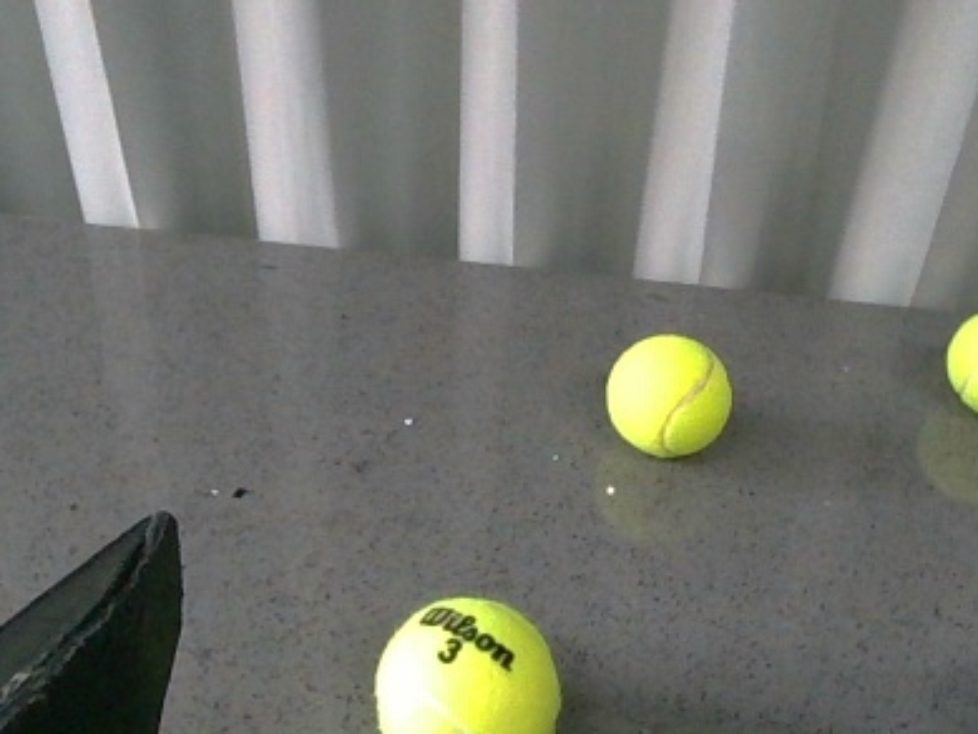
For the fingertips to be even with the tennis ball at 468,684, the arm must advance 6 inches.
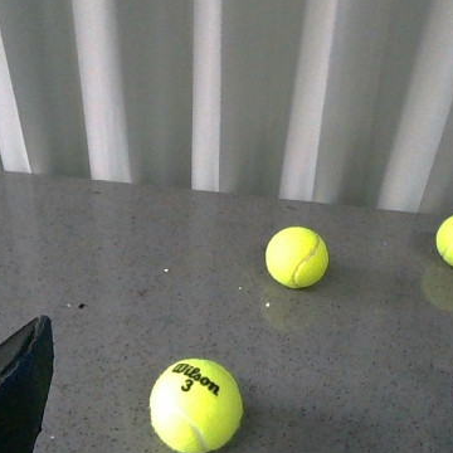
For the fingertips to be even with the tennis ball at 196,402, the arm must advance 6 inches.
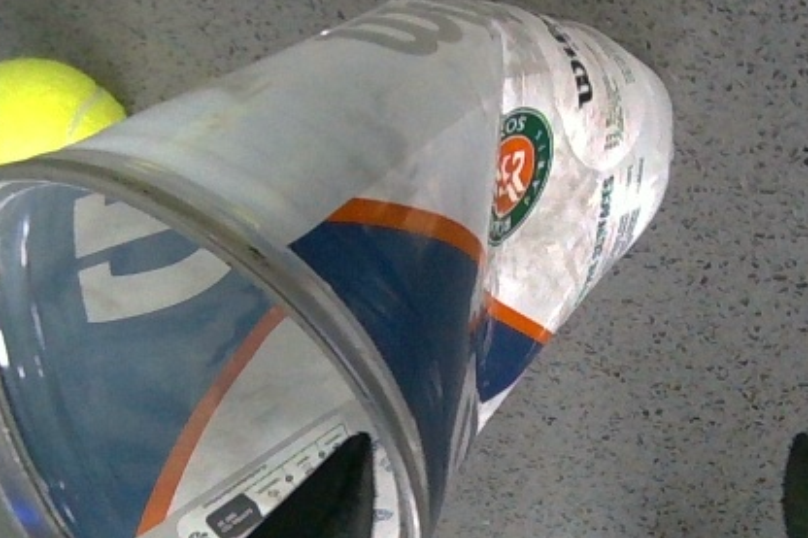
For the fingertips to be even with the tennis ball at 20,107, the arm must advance 8 inches.
